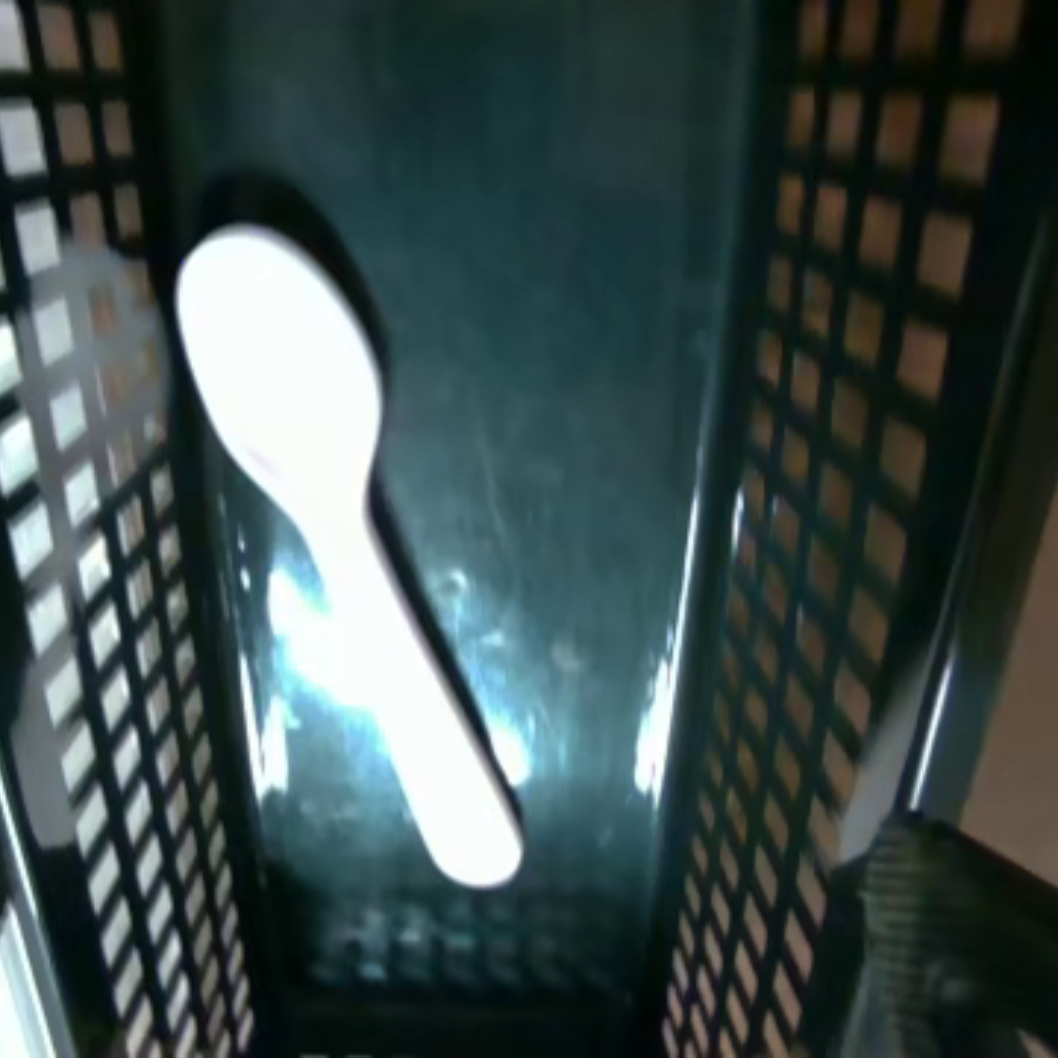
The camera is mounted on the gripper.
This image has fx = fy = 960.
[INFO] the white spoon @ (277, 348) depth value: 7.0 in.
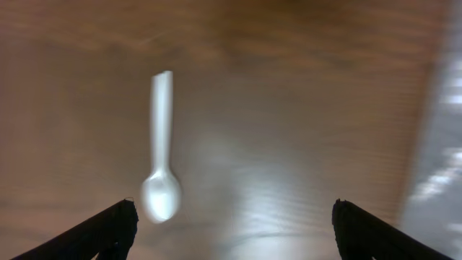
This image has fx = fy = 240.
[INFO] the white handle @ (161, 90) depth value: 9.3 in.
